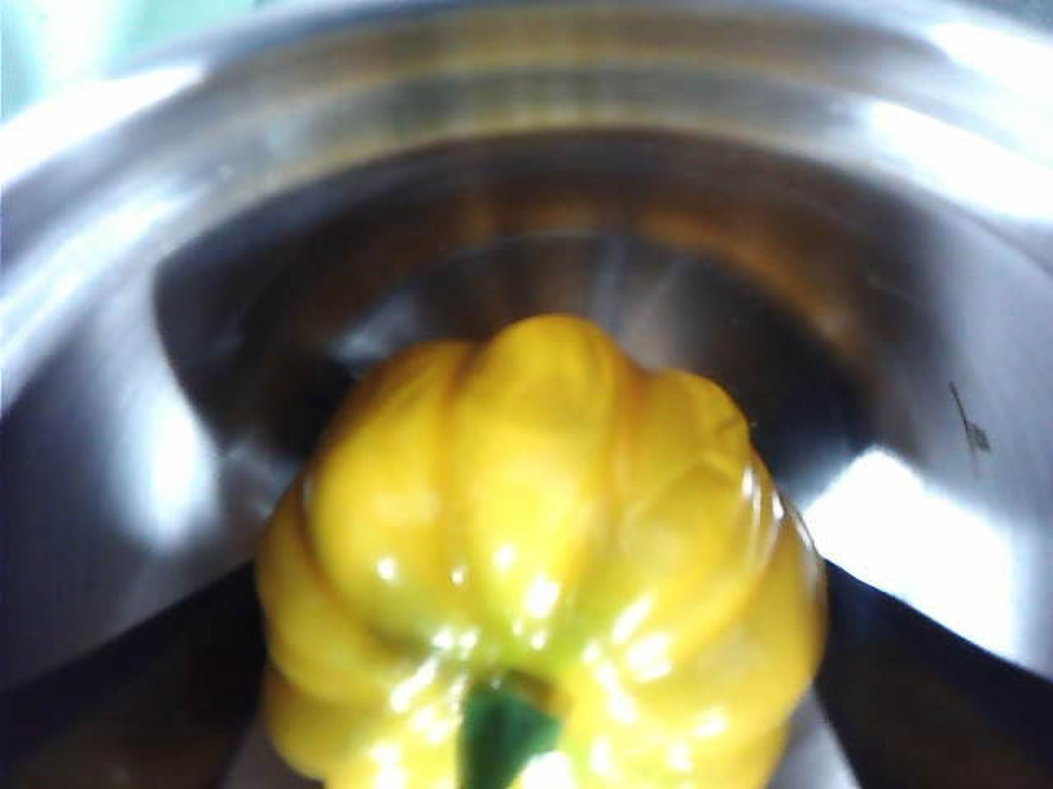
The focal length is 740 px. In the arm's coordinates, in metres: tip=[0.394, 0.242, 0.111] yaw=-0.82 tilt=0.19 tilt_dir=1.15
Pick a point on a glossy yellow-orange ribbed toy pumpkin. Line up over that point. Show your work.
Glossy yellow-orange ribbed toy pumpkin: pixel (543, 561)
Going straight down, the gripper lands at: (545, 570)
Offset right in the image ≈ 0.002 m
Offset up in the image ≈ 0.021 m
Image right, in the arm's axes = (cos(yaw), sin(yaw)) = (cos(-0.82), sin(-0.82)) = (0.682, -0.731)
Image up, in the arm's axes = (-sin(yaw), cos(yaw)) = (0.731, 0.682)
Move = offset right × image right + offset up × image up = 0.002 × (0.682, -0.731) + 0.021 × (0.731, 0.682) = (0.017, 0.013) m
Goal = tip + move = (0.394, 0.242) + (0.017, 0.013) = (0.411, 0.255) m
Length of the move = √(0.017² + 0.013²) = 0.021 m
Lined up to begin with (within 0.02 m)? 0.021 ≥ 0.02, so no
